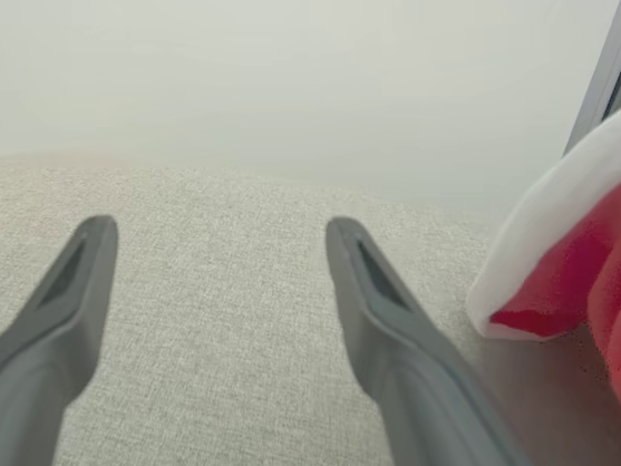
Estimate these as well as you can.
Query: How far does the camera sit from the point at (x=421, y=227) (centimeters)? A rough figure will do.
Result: 43
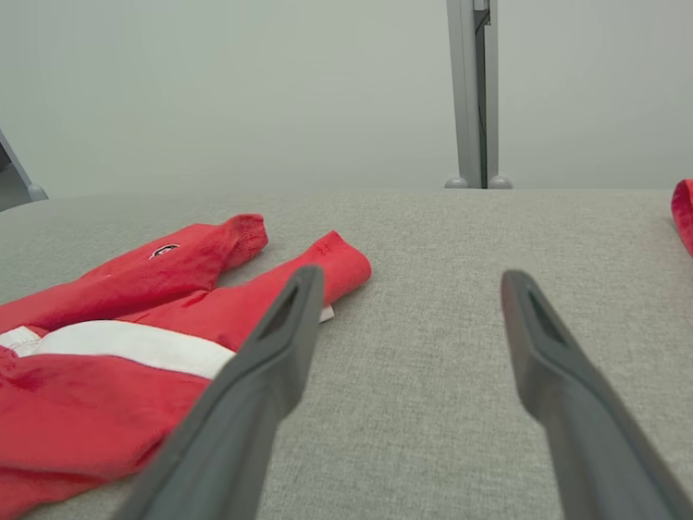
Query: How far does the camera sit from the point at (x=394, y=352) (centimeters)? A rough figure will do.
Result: 25
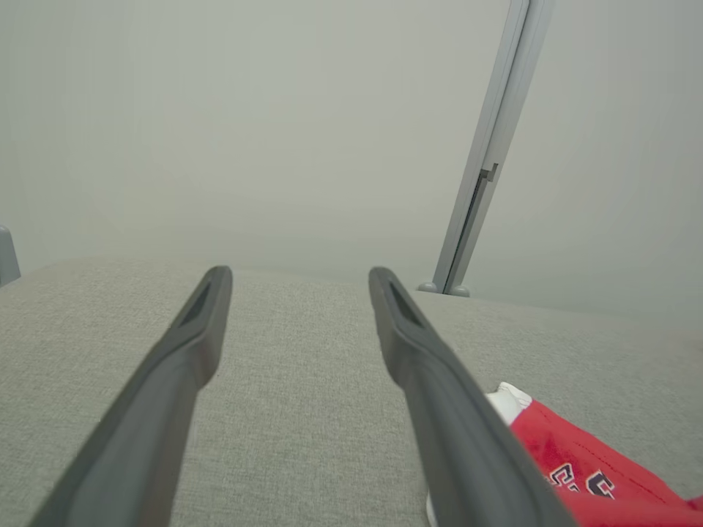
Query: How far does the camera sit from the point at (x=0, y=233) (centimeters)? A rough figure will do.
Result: 70
